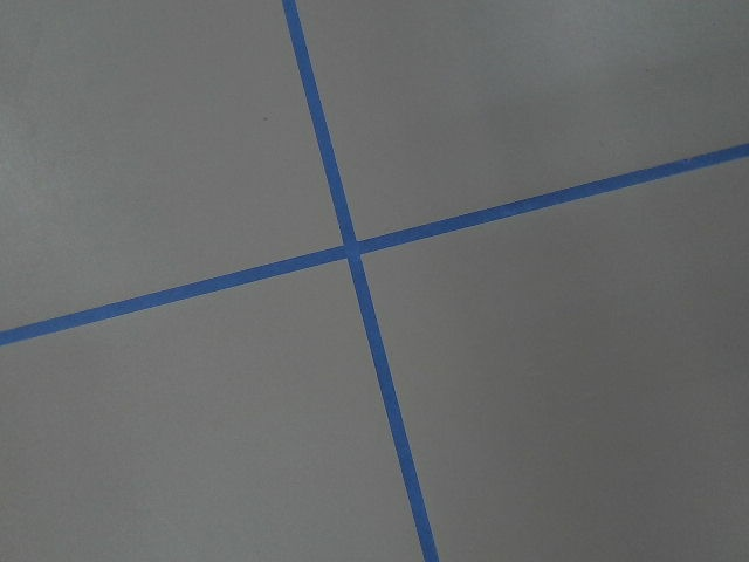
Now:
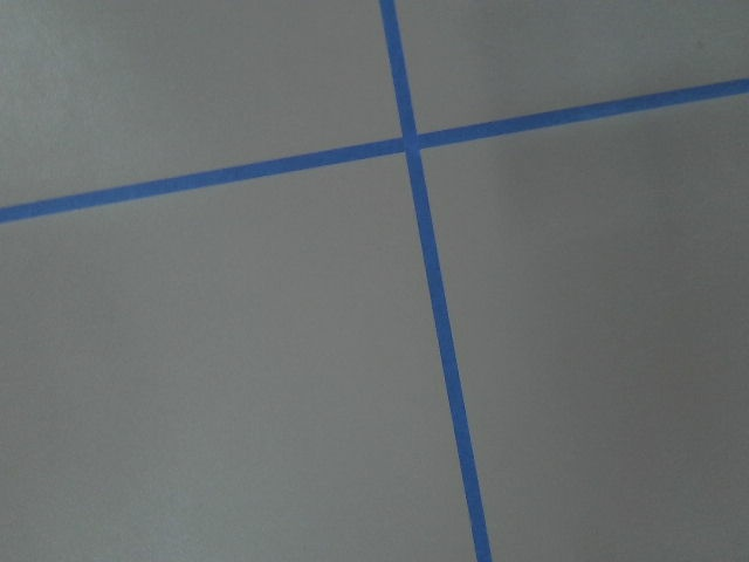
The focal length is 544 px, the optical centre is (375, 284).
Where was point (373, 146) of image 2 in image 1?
[319, 255]
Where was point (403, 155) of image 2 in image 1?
[345, 260]
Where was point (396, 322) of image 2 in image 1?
[350, 413]
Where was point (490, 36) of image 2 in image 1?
[415, 151]
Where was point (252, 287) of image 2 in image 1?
[216, 391]
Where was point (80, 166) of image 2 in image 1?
[54, 293]
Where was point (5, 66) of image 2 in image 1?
out of view
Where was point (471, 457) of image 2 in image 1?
[429, 535]
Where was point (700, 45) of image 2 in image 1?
[601, 143]
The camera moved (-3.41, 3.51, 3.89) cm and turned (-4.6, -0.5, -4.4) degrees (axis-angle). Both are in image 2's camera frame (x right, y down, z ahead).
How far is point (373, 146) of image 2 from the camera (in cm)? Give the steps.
Same point in image 1: (319, 255)
Lens distortion: small
Corrected for the turn = (319, 255) rotated by (4.6, 0.5, 4.4) degrees = (327, 207)
Disparity in y = 207 - 146 = 61 px
Pixels from centre = 207 - 284 = -77 px
Depth = (focal length · move down - pixels from centre · move ahead) / disparity = (544 · 3.51 - (-77) · 3.89) / 61 = (1909.44 - (-299.53)) / 61 = 2208.97 / 61 = 36.2 cm
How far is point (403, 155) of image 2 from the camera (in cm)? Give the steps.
Same point in image 1: (345, 260)
Lens distortion: small
Corrected for the turn = (345, 260) rotated by (4.6, 0.5, 4.4) degrees = (353, 214)
Disparity in y = 214 - 155 = 59 px
Pixels from centre = 214 - 284 = -70 px
Depth = (focal length · move down - pixels from centre · move ahead) / disparity = (544 · 3.51 - (-70) · 3.89) / 59 = (1909.44 - (-272.3)) / 59 = 2181.74 / 59 = 37.0 cm
